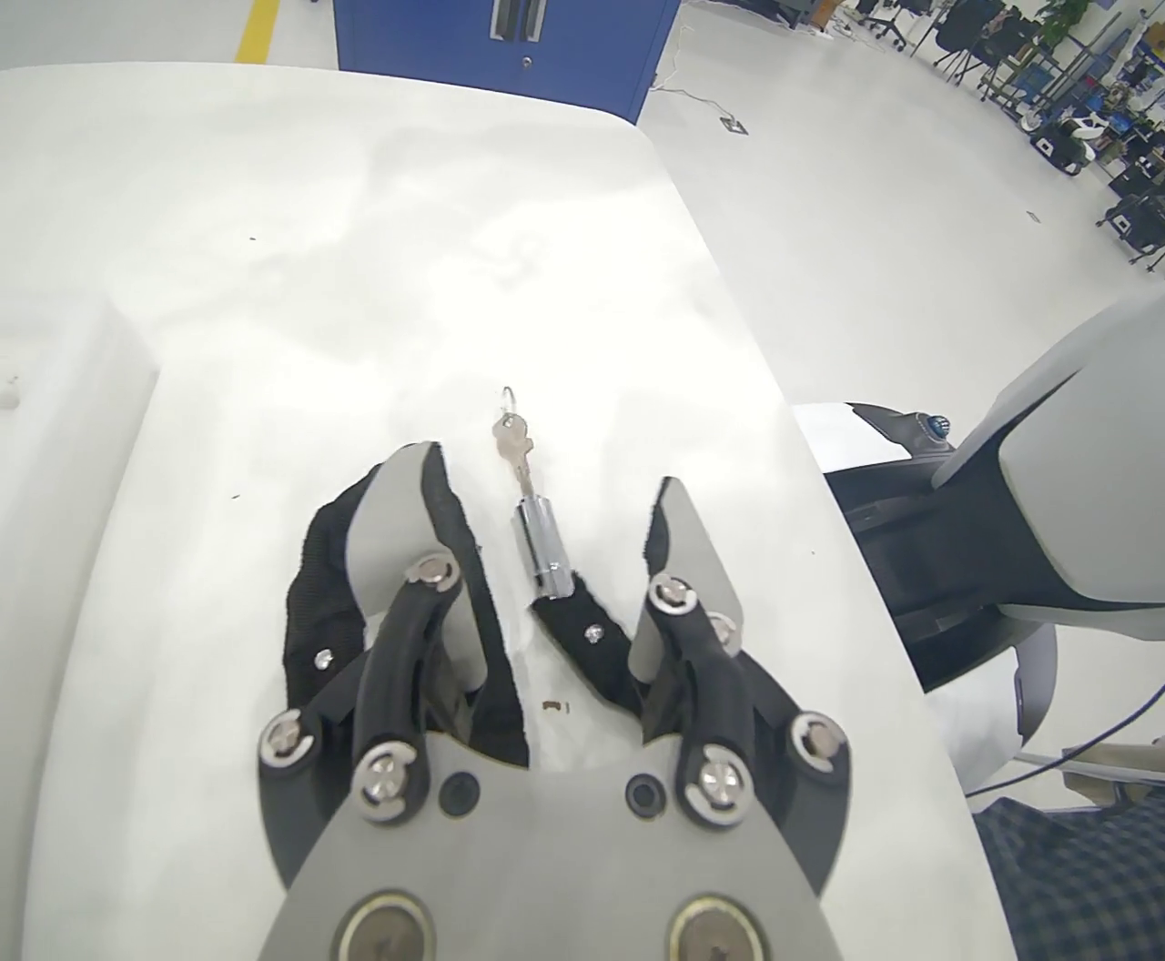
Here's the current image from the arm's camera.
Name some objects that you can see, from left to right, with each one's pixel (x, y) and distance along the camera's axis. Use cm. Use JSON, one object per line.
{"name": "silver key", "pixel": [513, 443], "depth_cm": 23.5}
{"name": "blue metal cabinet", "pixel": [602, 55], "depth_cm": 81.3}

